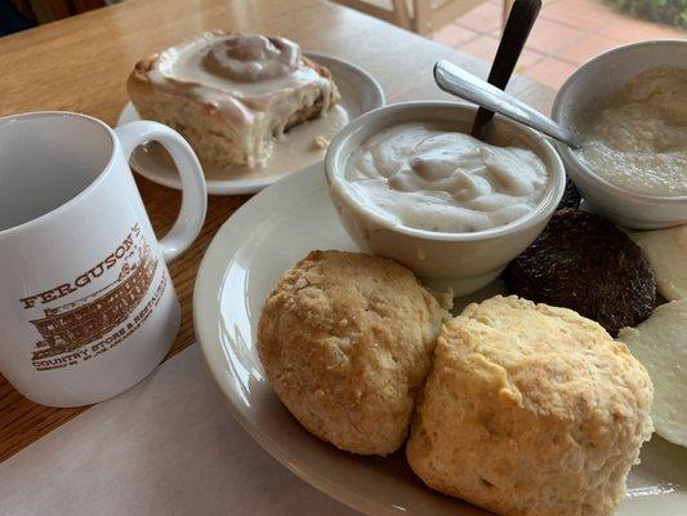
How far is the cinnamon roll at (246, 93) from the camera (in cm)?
34.5
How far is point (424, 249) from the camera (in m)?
0.229
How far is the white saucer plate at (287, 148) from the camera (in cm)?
33.2
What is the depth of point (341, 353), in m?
0.186
